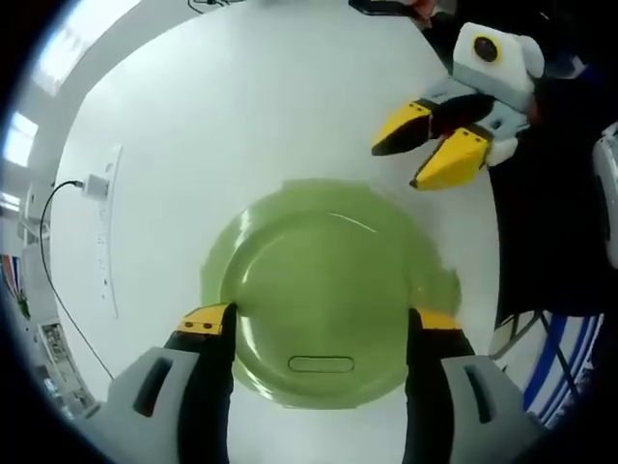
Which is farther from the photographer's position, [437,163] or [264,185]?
[264,185]

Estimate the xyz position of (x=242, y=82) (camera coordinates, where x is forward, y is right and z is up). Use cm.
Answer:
(21.7, -10.0, 19.3)

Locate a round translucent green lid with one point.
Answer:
[323,280]

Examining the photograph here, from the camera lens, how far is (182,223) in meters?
0.198

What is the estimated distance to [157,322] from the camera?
0.184 meters

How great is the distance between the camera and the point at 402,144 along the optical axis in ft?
0.390

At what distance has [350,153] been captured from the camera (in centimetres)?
20.3

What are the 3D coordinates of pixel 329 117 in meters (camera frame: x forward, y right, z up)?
(0.208, 0.015, 0.120)

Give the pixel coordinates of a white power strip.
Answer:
[104, 232]

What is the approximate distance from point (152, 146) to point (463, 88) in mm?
383

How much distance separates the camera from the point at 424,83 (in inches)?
8.41

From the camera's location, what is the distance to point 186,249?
0.638ft

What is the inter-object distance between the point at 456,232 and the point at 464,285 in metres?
0.065

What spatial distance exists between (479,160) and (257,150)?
204 mm

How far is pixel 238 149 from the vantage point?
205 millimetres

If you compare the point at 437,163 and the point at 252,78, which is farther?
the point at 252,78

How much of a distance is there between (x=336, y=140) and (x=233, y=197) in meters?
0.124

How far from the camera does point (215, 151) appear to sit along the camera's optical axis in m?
0.206

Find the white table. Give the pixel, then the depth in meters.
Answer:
[241,116], 0.210 meters

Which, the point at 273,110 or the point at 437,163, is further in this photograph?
the point at 273,110
